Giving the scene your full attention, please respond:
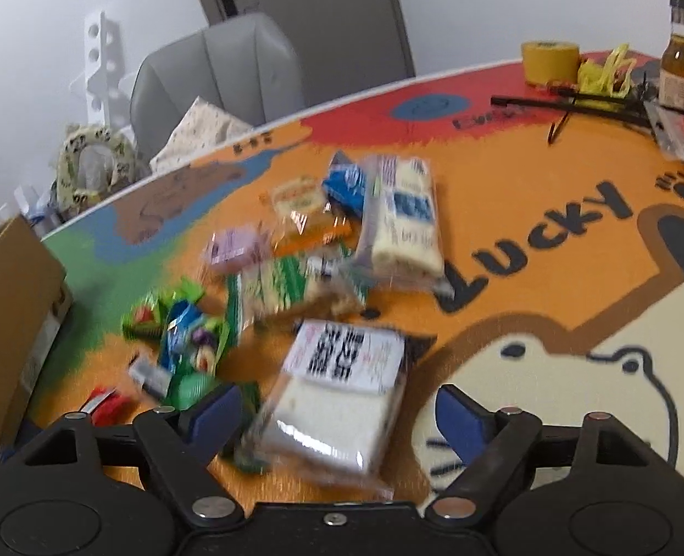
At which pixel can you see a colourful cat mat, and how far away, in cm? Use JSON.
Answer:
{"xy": [571, 313], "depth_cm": 19.1}

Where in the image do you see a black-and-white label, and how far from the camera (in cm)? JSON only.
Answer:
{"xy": [348, 357], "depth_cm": 14.6}

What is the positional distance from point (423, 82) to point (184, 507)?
0.59 meters

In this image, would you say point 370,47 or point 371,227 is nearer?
point 371,227

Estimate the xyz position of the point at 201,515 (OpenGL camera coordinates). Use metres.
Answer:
(-0.021, -0.036, -0.052)

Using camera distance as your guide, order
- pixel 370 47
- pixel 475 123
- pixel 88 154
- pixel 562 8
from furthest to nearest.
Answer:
pixel 370 47
pixel 88 154
pixel 562 8
pixel 475 123

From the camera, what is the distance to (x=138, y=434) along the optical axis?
0.08 meters

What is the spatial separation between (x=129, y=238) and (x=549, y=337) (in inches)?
15.61

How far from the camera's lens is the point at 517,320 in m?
0.20

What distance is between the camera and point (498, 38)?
3.593 feet

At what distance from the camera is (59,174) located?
55.89 inches

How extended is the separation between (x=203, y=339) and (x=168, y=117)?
38.10 inches

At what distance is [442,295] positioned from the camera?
22.5 cm

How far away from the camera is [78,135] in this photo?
1.34 meters

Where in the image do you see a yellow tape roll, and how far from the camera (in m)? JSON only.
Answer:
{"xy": [549, 61], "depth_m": 0.412}

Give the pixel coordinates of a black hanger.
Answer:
[598,107]

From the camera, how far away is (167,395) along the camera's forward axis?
0.19 meters

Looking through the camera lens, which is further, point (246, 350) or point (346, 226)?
point (346, 226)

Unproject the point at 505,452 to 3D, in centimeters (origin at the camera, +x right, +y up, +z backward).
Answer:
(3.3, -3.5, -7.2)

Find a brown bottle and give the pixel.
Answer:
[677,65]

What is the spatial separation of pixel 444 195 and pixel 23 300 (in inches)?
13.29

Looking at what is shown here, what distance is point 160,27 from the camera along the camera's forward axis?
4.847 ft
